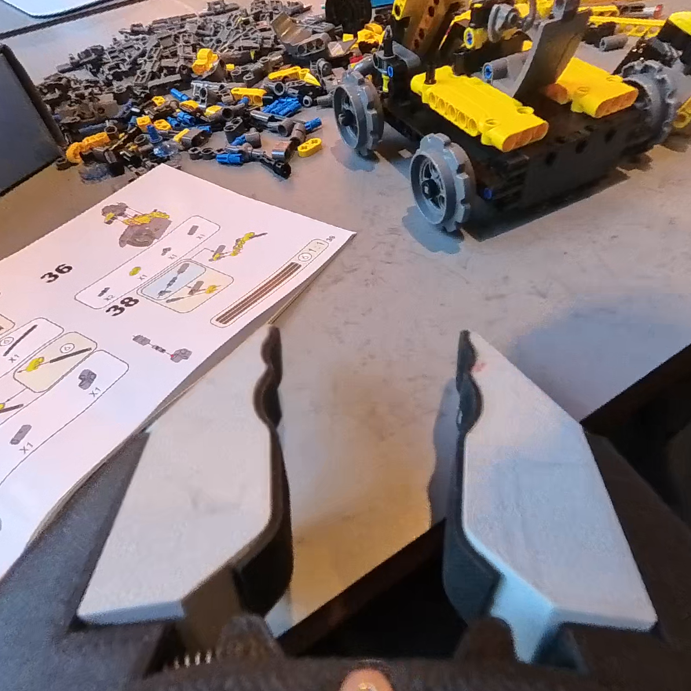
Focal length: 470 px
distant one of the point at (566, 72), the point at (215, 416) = the point at (566, 72)
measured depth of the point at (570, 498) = 7.4cm
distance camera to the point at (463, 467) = 8.3cm
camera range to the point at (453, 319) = 18.3cm
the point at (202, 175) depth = 27.4cm
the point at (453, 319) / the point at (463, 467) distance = 10.7cm
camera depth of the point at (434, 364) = 17.0cm
